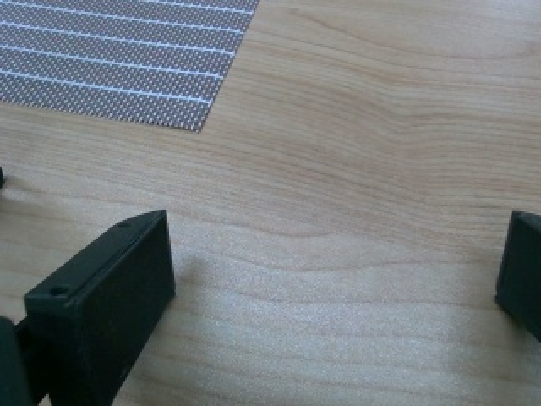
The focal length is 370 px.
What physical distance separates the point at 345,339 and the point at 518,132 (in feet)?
0.296

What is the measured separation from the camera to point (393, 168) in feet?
0.376

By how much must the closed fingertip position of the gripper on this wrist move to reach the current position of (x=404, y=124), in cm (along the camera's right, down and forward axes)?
(2.7, -3.3, 1.1)

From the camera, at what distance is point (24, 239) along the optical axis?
11.5cm

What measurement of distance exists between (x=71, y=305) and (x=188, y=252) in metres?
0.051

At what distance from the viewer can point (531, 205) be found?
10.5 centimetres

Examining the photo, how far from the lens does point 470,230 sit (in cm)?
10.3

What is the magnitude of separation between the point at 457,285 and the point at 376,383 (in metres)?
0.035

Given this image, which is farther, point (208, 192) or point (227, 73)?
point (227, 73)

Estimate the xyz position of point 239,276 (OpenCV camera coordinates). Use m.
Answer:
(-0.008, 0.021, 0.104)

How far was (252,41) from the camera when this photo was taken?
5.72 inches

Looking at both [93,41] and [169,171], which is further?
[93,41]

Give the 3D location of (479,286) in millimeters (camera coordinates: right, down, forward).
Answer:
(57, 23, 96)

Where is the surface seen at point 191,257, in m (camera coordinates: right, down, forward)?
(-0.022, 0.016, 0.107)

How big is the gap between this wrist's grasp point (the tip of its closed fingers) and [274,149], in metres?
0.031

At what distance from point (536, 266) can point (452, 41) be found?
10.4cm

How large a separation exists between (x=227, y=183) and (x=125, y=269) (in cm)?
5.2

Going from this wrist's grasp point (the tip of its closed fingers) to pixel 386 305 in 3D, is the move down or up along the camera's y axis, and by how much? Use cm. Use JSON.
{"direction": "down", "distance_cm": 2.1}

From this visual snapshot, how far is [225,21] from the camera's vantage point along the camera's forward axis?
0.152 meters

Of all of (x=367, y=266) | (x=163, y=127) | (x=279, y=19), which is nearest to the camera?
(x=367, y=266)

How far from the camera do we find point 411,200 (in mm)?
109

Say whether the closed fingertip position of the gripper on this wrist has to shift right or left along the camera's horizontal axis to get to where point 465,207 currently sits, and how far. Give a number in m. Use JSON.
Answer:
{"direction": "right", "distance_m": 0.041}

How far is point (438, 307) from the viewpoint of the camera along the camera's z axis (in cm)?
9.5

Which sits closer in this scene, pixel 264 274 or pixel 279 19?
pixel 264 274

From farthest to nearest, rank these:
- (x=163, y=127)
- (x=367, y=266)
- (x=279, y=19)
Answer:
(x=279, y=19), (x=163, y=127), (x=367, y=266)

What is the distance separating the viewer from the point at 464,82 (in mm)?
129

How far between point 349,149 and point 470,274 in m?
0.053
